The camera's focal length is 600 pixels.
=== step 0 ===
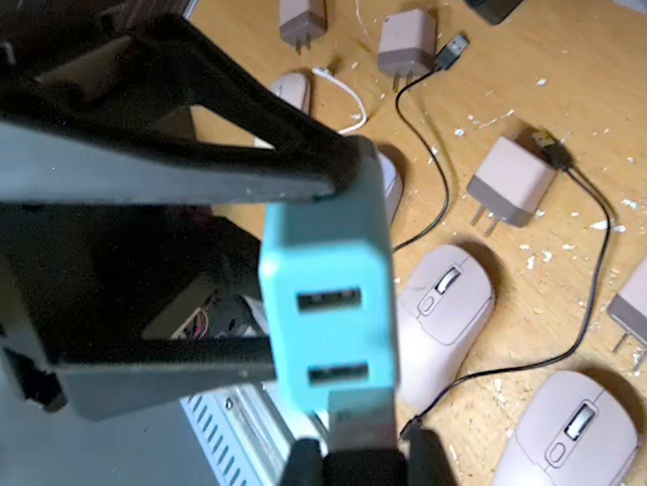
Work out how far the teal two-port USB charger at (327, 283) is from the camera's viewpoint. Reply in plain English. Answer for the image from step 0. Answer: Relative to the camera, the teal two-port USB charger at (327, 283) sits at a depth of 11.7 cm.
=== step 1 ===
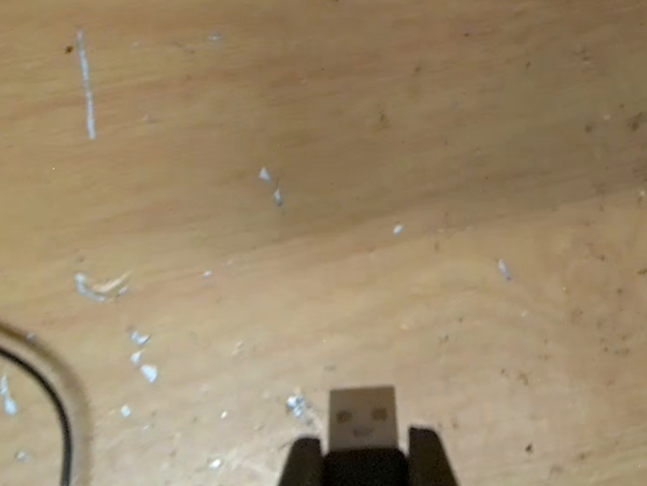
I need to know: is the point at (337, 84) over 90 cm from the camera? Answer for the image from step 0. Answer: No.
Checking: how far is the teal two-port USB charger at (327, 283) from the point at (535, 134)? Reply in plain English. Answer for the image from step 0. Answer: The vector from the teal two-port USB charger at (327, 283) to the point at (535, 134) has a length of 31.6 cm.
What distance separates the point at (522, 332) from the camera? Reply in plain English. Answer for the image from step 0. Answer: Seen from the camera, the point at (522, 332) lies at a depth of 39.8 cm.
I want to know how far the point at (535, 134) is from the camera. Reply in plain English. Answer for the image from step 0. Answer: The point at (535, 134) is at a depth of 38.9 cm.
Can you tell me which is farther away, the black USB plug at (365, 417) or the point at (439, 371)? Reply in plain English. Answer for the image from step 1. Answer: Between the black USB plug at (365, 417) and the point at (439, 371), the one lying at greater depth is the point at (439, 371).
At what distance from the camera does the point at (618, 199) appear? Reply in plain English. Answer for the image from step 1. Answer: The point at (618, 199) has a depth from the camera of 18.3 cm.
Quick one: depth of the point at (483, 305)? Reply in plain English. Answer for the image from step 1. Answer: Looking through the camera, the point at (483, 305) is about 18.8 cm away.
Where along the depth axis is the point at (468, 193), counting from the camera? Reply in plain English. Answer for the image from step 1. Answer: From the lens, the point at (468, 193) is about 18.4 cm away.
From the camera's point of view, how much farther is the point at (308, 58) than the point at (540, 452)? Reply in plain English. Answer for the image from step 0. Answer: From the camera, the point at (308, 58) is more distant than the point at (540, 452) by 20.4 cm.
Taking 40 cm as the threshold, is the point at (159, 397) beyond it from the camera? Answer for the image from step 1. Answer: No.
